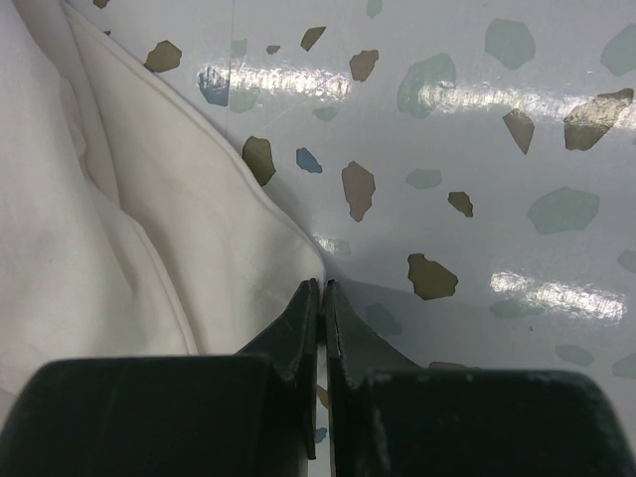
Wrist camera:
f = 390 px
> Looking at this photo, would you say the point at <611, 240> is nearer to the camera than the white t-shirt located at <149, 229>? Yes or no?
Yes
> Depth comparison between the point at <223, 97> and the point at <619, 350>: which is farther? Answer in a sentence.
Of the point at <223, 97> and the point at <619, 350>, the camera is farther from the point at <223, 97>.
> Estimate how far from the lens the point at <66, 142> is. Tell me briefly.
The depth of the point at <66, 142> is 14.3 cm.
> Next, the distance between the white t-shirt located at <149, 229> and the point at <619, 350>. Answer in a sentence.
A straight line from the white t-shirt located at <149, 229> to the point at <619, 350> would be 18.0 cm long.
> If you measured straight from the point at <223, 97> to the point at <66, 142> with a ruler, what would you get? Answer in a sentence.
The real-world distance between the point at <223, 97> and the point at <66, 142> is approximately 6.0 cm.
